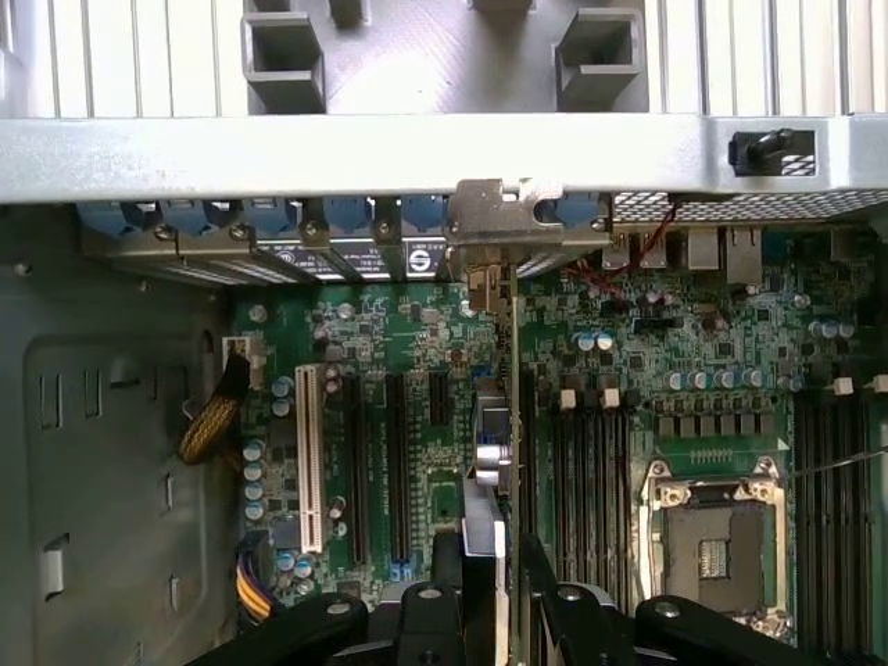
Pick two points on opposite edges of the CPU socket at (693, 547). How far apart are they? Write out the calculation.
Physical span ≈ 7.8 cm
Edges: (638, 547), (786, 547)
Span in pixels = 786 - 638 = 148 px
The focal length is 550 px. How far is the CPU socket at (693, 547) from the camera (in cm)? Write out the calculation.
Depth = focal length * physical span / span in pixels = 550 * 7.8 / 148 = 29.0 cm
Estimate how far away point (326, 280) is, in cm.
25.7
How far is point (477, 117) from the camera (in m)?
0.113
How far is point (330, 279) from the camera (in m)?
0.251
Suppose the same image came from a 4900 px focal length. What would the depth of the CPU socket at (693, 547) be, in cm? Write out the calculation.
Depth = focal length * physical span / span in pixels = 4900 * 7.8 / 148 = 258.2 cm
